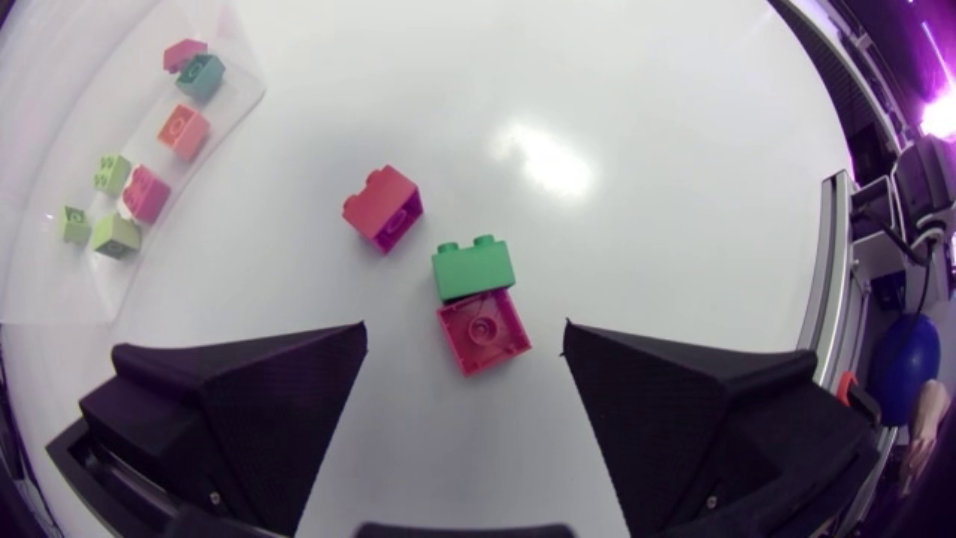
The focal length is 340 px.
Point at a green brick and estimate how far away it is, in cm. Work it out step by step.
Pixel: (472, 269)
Opposite edges: (435, 274), (508, 258)
Size in the image = sqrt((508 - 435)^2 + (274 - 258)^2) = 75 px
Actual size ≈ 3.1 cm
Depth = focal length * actual size / size in the image = 340 * 3.1 / 75 = 14.1 cm
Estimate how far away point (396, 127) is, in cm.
18.7
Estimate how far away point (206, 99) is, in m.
0.15
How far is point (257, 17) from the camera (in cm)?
21.8
